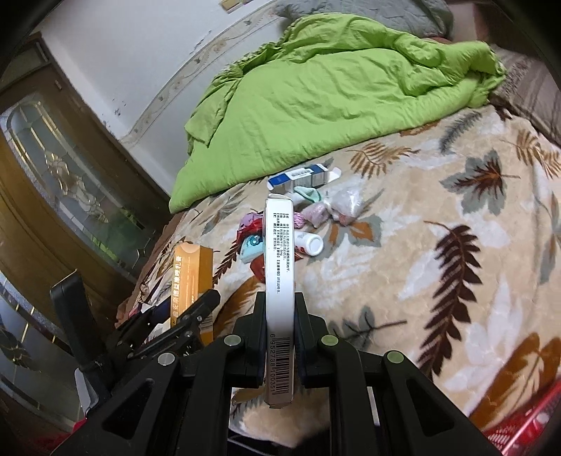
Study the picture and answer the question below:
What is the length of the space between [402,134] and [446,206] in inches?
10.16

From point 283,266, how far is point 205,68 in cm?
106.6

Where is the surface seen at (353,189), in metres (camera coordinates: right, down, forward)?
(0.111, -0.076, 0.290)

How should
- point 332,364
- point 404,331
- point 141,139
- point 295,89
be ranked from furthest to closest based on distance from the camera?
point 141,139 → point 295,89 → point 404,331 → point 332,364

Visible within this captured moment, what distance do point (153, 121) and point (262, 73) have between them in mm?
746

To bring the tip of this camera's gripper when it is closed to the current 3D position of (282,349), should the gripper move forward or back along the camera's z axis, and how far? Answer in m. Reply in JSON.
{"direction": "back", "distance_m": 0.029}

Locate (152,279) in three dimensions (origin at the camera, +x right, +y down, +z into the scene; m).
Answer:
(-0.384, 0.113, 0.578)

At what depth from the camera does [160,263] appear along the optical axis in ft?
2.00

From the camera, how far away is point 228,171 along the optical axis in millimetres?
639

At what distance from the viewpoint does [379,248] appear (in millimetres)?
248

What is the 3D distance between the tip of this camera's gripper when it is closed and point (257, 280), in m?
0.21

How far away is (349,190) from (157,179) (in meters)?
1.25

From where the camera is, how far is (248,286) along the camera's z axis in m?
0.34

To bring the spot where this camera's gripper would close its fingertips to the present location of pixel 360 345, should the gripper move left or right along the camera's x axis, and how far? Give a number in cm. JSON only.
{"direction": "right", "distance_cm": 8.0}

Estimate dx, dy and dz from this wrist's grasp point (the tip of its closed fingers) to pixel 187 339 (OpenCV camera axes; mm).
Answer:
(-67, 35, 8)

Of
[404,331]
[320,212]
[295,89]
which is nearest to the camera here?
[404,331]

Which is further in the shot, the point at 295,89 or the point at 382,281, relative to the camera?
the point at 295,89

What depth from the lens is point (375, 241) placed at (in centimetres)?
25.9

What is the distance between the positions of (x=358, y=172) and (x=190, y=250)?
13.28 inches

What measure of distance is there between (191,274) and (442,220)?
29.8 centimetres

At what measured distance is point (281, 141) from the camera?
1.780 ft

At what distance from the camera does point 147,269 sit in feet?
2.16

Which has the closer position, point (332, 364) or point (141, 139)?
point (332, 364)

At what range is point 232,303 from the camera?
32.4 cm

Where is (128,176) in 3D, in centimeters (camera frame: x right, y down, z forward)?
(-86.4, -38.6, 99.8)

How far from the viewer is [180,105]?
2.828 feet

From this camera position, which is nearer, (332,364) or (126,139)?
(332,364)
